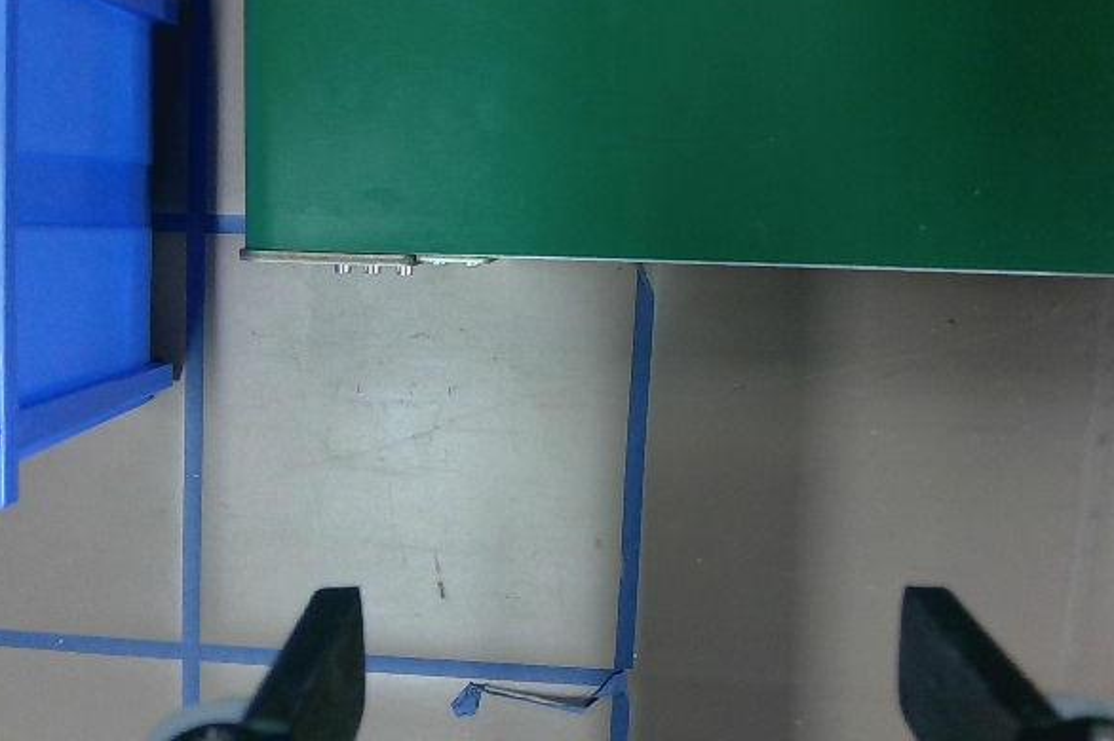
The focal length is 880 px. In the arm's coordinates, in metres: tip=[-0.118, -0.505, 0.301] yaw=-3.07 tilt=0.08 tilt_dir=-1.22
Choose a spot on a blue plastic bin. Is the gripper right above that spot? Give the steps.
Blue plastic bin: pixel (69, 4)
Spot straight below the gripper: (613, 374)
Error right in the image ≈ -0.229 m
Error up in the image ≈ 0.175 m
Image right, in the arm's axes = (cos(yaw), sin(yaw)) = (cos(-3.07), sin(-3.07)) = (-0.997, -0.072)
Image up, in the arm's axes = (-sin(yaw), cos(yaw)) = (0.072, -0.997)
Move = error right × image right + error up × image up = -0.229 × (-0.997, -0.072) + 0.175 × (0.072, -0.997) = (0.241, -0.158) m
Goal = tip + move = (-0.118, -0.505) + (0.241, -0.158) = (0.123, -0.663) m
Distance to move = √(0.241² + (-0.158)²) = 0.288 m
Lined up (within 0.02 m)? 0.288 ≥ 0.02, so no
